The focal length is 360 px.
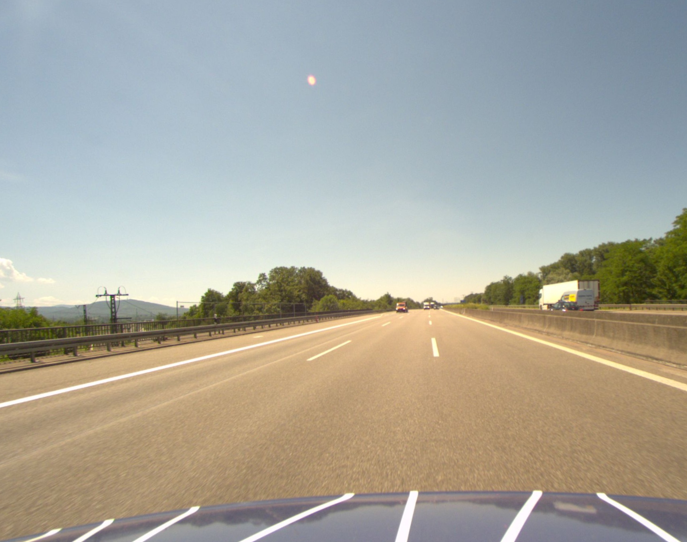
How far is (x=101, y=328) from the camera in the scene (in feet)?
54.9

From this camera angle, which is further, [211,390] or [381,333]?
[381,333]

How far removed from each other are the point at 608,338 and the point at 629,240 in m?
56.3

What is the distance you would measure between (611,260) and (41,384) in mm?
66694

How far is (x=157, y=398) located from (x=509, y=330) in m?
16.9

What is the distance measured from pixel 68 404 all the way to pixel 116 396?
0.70m

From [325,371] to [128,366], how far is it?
6.72 meters

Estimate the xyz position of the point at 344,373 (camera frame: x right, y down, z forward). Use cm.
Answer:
(11, 258, 907)

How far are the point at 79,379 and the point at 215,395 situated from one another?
5174mm

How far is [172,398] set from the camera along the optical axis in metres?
7.59

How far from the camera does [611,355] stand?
894cm

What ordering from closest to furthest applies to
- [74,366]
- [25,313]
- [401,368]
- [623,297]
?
[401,368]
[74,366]
[623,297]
[25,313]

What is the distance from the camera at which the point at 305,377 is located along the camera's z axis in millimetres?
8764

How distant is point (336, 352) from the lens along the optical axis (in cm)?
1352

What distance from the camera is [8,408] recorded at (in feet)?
25.4

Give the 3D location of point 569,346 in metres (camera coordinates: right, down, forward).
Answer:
(7.96, 2.60, 11.35)

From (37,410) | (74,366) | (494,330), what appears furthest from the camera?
(494,330)

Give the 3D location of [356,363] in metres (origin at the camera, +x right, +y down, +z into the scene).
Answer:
(0.46, 2.71, 10.49)

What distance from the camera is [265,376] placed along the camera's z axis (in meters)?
9.34

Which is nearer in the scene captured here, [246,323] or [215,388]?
[215,388]

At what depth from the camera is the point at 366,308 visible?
76851 mm

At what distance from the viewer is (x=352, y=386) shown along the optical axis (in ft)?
24.6

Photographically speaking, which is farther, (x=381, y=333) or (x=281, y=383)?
(x=381, y=333)
